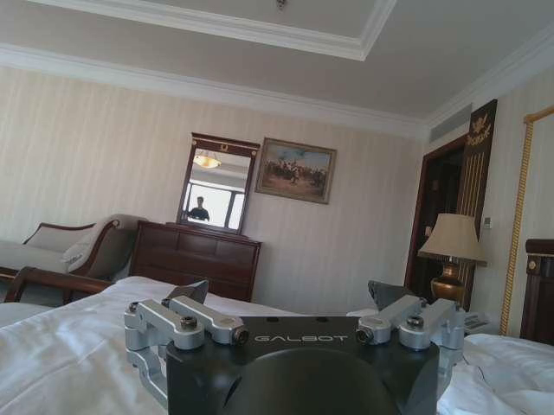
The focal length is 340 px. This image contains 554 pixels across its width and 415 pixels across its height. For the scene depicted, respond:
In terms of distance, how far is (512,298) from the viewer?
2.023 meters

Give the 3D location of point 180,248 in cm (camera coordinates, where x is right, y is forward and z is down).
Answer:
(-85.1, 311.5, 35.7)

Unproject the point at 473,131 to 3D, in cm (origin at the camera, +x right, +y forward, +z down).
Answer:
(162.5, 272.6, -63.2)

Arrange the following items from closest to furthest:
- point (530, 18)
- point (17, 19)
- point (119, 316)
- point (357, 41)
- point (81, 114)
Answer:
point (119, 316), point (530, 18), point (357, 41), point (17, 19), point (81, 114)

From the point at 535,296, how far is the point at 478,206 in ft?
2.946

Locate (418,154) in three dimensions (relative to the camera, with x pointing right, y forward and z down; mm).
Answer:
(1601, 3725, -612)

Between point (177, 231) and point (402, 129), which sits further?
point (402, 129)

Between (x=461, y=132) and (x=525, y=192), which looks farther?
(x=461, y=132)

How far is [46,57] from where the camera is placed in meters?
3.659

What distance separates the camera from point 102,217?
11.826ft

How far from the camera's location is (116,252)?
3114 mm

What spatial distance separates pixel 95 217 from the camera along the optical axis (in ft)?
11.833

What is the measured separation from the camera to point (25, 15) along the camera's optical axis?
2968 millimetres

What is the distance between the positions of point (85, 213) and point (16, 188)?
80.1 cm

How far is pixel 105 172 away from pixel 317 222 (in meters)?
2.352

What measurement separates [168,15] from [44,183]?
225.9 cm

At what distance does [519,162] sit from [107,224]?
310.8 centimetres

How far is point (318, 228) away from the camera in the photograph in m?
3.644

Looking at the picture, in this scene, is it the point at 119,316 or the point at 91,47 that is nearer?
the point at 119,316

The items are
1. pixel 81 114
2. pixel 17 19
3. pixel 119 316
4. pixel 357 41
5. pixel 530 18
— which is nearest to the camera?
pixel 119 316

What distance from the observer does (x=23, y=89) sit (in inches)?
145.81

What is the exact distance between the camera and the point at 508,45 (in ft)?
7.594

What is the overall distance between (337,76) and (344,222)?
148.2 cm
